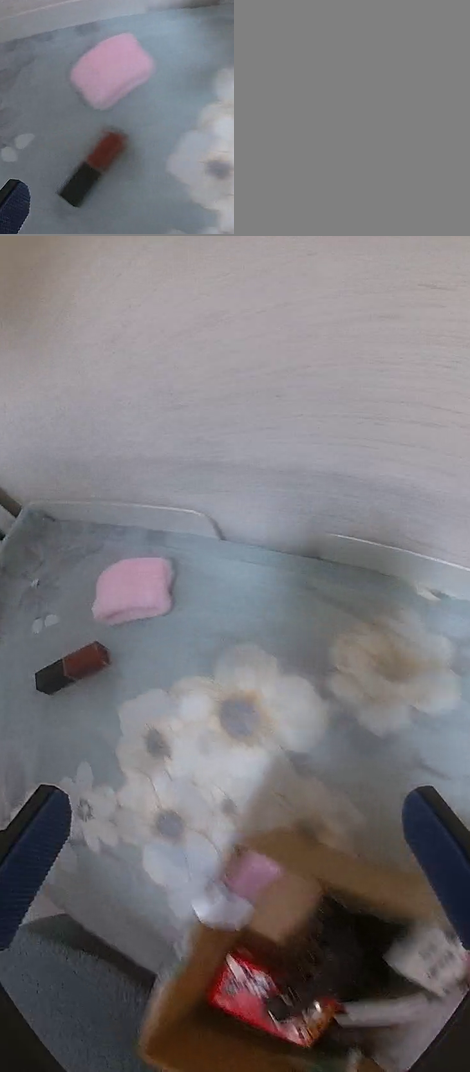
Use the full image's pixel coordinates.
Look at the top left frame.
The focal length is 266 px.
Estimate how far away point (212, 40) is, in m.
0.31
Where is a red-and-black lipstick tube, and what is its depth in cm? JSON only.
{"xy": [94, 169], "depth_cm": 24.3}
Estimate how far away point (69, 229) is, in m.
0.24
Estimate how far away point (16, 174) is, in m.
0.25
